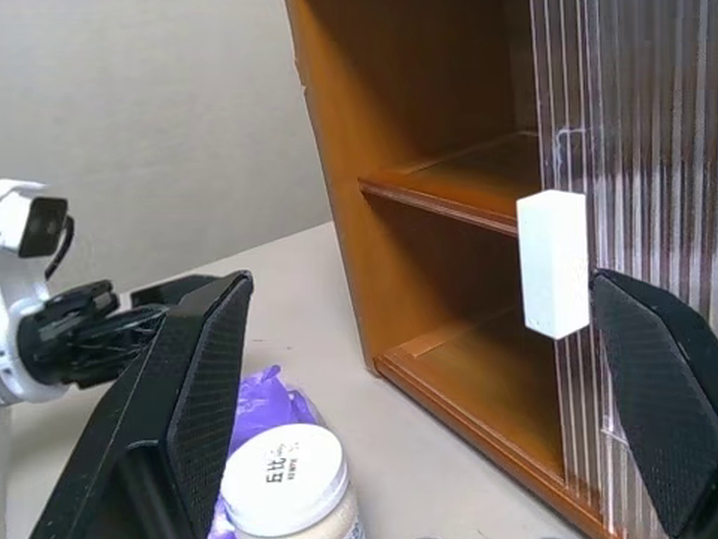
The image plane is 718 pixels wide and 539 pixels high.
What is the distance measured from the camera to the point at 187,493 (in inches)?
2.92

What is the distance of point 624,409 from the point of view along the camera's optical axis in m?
0.095

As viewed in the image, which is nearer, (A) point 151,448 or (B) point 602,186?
(A) point 151,448

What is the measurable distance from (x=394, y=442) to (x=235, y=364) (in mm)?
325

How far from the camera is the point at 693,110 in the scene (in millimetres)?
177

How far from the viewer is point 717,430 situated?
6.8cm

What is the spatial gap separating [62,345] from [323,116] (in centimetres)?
21.5

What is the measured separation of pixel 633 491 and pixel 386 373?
0.724 ft

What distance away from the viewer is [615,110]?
0.200 metres

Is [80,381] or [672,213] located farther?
[80,381]

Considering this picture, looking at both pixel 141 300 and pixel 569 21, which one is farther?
pixel 141 300

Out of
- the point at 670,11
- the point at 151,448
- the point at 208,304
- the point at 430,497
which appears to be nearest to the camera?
the point at 151,448

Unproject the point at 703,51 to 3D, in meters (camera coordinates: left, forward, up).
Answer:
(-0.101, 0.168, 0.064)

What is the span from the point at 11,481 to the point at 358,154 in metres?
0.353

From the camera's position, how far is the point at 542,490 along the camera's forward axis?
31.7 cm

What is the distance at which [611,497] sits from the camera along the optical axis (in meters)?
0.275

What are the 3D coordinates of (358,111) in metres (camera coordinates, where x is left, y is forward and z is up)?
(0.000, 0.403, 0.108)

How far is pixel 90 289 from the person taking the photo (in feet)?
1.197

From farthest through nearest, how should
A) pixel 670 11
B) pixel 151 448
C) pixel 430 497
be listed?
pixel 430 497
pixel 670 11
pixel 151 448

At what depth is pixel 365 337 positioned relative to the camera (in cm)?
45.7

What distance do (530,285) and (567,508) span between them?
0.133 meters

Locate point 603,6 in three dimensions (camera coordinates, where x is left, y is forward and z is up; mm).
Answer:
(-81, 191, 87)

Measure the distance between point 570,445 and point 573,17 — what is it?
0.201 m
